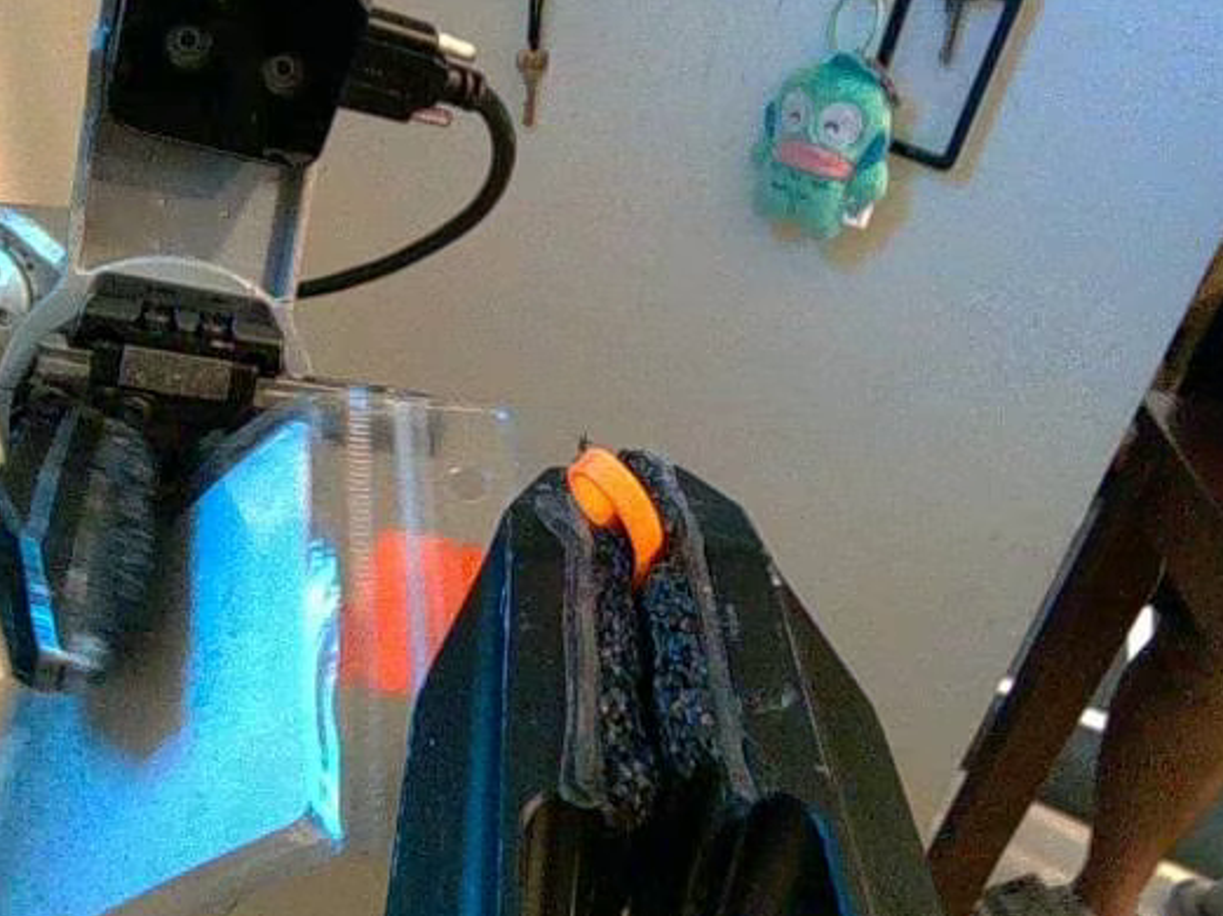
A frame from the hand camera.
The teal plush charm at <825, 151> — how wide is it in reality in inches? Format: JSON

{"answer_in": 2.8}

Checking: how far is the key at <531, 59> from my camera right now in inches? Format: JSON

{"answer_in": 24.3}

